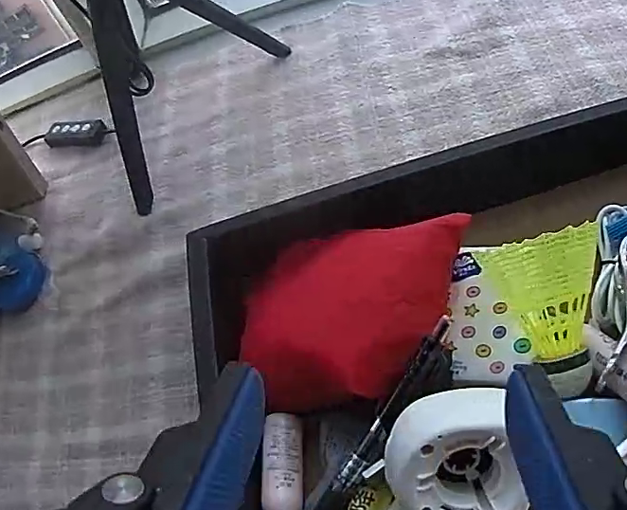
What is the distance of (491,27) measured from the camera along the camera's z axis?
0.407 m

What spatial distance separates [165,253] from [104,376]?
9.3 centimetres

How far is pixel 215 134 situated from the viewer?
43.5 cm

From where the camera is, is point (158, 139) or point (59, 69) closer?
point (158, 139)

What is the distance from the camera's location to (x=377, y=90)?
40.8 cm

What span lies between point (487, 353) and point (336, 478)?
0.092m

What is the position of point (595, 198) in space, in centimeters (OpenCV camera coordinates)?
(16.6, -3.2, 31.5)

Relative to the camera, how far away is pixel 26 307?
0.407 metres

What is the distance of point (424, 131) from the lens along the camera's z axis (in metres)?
0.378

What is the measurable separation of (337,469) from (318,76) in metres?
0.291

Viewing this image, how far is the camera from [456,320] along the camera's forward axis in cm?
27.6

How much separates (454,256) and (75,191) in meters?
0.326

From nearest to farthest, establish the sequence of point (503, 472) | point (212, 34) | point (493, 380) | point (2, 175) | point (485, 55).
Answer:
point (503, 472) → point (493, 380) → point (485, 55) → point (2, 175) → point (212, 34)

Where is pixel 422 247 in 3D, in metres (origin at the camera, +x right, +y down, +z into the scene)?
(0.051, -0.003, 0.269)

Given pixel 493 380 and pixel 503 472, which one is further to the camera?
pixel 493 380

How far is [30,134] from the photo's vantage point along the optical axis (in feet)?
1.694

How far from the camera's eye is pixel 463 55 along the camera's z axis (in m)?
0.403

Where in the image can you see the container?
(216,351)
